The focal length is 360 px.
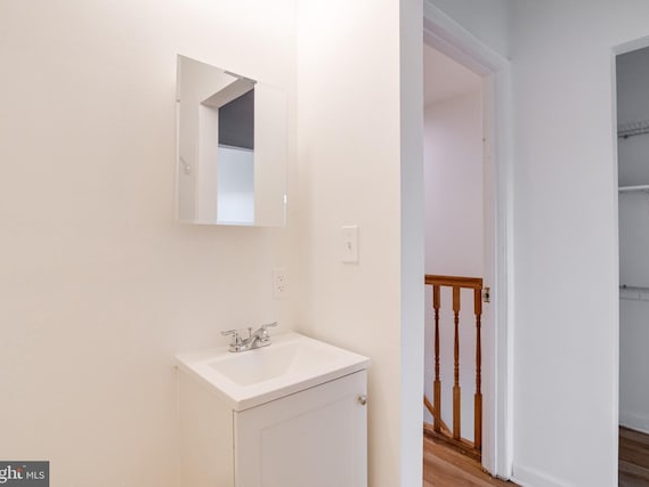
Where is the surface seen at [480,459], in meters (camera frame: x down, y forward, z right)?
(1.25, 2.07, 0.91)

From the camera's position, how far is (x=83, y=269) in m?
1.10

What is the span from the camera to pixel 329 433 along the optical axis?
1098 millimetres

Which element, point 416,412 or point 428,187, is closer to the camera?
point 416,412

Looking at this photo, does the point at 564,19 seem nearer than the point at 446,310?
Yes

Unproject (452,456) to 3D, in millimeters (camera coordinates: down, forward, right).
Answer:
(1273, 2132, 764)

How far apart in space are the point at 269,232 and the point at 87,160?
0.66 meters

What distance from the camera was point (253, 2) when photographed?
1.47 metres

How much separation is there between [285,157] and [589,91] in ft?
4.72

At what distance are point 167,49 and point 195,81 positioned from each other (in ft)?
0.48

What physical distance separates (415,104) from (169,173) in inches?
34.5

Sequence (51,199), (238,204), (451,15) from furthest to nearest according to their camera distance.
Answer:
(451,15), (238,204), (51,199)

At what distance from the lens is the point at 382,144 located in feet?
4.02

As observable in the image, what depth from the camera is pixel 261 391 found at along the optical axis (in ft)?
3.13

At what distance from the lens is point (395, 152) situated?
1182 mm

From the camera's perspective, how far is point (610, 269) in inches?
61.8

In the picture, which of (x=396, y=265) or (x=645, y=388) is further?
(x=645, y=388)

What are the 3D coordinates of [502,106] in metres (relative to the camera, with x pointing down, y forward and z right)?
(-0.72, 1.88, 0.94)

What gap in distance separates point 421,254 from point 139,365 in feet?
3.27

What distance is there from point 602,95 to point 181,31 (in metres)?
1.79

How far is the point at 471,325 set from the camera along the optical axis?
121 inches

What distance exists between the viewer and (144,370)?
1.20 m

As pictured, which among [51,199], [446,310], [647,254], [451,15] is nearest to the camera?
[51,199]
